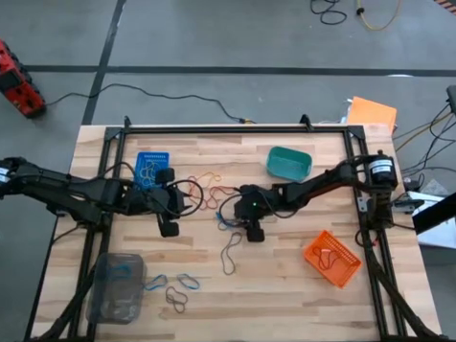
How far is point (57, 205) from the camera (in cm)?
82.7
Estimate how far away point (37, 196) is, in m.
0.779
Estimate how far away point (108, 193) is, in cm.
71.3
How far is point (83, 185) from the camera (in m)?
0.710
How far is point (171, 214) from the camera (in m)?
0.833
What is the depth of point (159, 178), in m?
0.851
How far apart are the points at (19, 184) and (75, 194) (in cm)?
11.9
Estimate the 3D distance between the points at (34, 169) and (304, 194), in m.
0.656
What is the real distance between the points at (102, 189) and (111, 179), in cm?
3.4
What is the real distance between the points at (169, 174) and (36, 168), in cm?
30.8
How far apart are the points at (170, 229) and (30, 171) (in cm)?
35.5
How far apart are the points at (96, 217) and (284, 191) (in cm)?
56.2
